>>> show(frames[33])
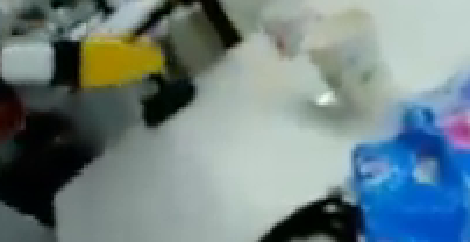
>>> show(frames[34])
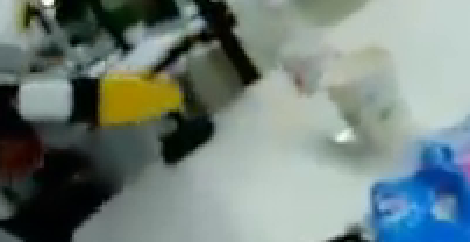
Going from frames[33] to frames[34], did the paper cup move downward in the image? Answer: Yes
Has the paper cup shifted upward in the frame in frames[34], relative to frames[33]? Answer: No
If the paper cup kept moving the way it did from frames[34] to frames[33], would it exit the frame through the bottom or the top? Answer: The top
